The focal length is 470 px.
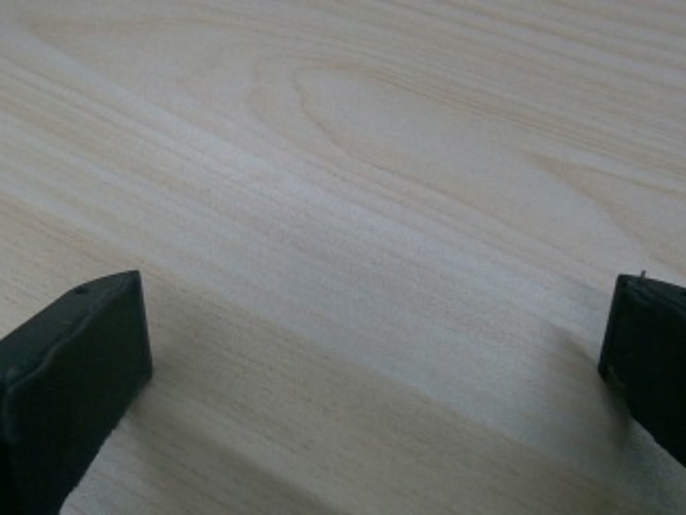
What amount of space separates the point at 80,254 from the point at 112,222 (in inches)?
0.42

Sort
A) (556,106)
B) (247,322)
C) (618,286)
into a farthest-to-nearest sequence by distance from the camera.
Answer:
(556,106), (247,322), (618,286)

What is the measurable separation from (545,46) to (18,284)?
16.1 centimetres

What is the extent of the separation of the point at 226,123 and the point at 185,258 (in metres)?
0.04

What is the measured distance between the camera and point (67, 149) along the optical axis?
0.12 metres

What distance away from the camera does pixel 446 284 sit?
0.11m

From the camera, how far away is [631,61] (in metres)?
0.14

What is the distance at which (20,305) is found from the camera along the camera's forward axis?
103 millimetres

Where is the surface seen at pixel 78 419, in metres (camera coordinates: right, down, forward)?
(-0.037, 0.023, 0.063)

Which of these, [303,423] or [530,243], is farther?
[530,243]

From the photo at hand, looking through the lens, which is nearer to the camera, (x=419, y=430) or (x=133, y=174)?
(x=419, y=430)

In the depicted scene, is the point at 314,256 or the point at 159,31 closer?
the point at 314,256

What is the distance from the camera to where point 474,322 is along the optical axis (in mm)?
104

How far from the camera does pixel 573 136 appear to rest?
0.13 m

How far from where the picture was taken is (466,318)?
105 millimetres

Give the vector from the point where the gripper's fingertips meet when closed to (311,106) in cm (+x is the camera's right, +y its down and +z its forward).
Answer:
(-1.5, -5.2, 2.0)

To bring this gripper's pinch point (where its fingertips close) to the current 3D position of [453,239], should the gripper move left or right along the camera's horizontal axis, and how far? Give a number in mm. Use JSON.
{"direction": "right", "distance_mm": 21}

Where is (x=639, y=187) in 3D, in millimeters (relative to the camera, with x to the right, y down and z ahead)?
(77, -18, 122)

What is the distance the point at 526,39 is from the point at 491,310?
0.09 m

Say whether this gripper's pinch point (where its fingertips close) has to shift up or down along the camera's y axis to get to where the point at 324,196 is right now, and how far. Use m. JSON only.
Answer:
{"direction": "up", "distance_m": 0.024}

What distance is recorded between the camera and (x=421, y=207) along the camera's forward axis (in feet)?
0.39

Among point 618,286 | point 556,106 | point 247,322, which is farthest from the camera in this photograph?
point 556,106

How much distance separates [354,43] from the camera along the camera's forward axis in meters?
0.14

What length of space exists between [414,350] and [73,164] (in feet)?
0.33

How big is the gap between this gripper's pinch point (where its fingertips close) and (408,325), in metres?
0.01

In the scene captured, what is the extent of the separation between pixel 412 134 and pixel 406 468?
0.08 metres

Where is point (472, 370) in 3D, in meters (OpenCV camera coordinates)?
(0.027, 0.024, 0.099)
